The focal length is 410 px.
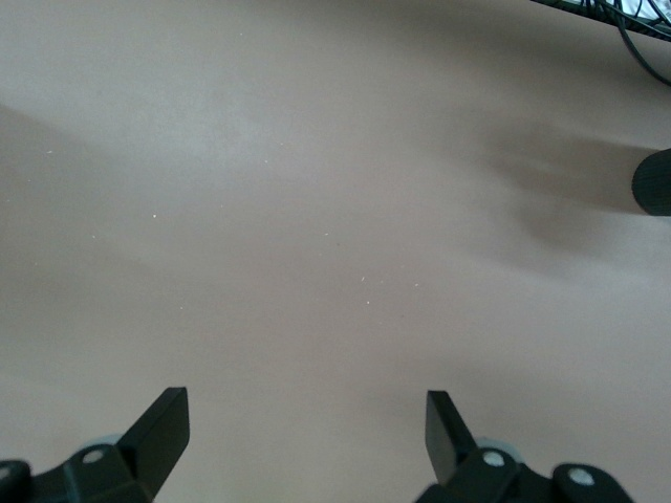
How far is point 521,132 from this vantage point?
1.947 feet

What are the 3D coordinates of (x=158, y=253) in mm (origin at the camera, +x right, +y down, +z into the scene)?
(-278, 0, 627)

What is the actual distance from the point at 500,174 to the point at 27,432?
2.801 feet

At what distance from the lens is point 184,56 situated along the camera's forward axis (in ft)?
1.980

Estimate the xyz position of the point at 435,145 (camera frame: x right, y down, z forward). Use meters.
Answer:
(0.144, -0.160, 0.599)

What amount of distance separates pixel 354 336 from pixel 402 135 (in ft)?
1.023

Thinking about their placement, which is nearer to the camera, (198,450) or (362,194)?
(362,194)

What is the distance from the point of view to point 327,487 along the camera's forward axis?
2.122 feet

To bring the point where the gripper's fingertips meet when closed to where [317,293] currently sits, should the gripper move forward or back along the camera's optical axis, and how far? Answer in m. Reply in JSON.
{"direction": "forward", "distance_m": 0.459}

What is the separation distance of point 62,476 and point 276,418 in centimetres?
57.5

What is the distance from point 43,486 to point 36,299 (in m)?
0.673

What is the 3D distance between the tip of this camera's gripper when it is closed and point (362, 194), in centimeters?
47.1

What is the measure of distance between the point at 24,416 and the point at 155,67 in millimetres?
597

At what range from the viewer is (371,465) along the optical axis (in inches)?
25.24

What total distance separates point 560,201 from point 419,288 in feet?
0.803

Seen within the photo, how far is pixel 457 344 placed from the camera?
2.037 feet

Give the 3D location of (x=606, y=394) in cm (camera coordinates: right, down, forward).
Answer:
(41.3, 21.8, 61.9)

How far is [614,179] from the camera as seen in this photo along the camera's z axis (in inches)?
23.37

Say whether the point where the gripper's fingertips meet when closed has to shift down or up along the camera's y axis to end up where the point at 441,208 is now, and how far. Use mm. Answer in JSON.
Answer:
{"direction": "up", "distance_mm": 127}

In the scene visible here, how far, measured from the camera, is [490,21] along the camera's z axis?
0.584 metres

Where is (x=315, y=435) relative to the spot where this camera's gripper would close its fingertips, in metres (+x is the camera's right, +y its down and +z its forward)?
(-0.026, 0.229, 0.477)

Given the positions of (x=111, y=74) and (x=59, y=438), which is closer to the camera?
(x=111, y=74)

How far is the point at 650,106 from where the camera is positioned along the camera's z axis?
1.916 ft

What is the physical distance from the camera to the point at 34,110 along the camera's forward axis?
0.617 meters

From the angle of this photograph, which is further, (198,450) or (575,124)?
(198,450)
